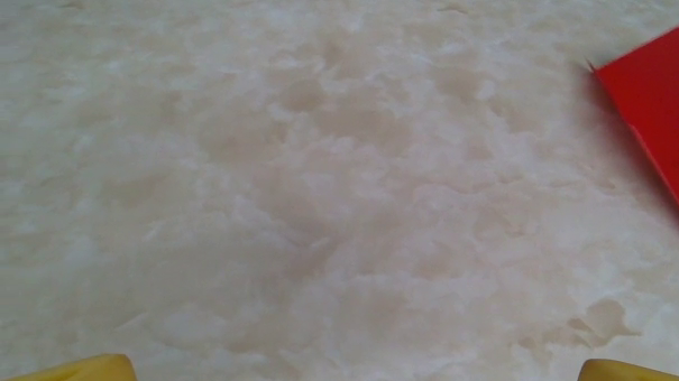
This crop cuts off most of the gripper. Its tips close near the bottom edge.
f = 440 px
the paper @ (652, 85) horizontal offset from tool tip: right by 8.9 inches
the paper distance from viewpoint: 13.0 inches
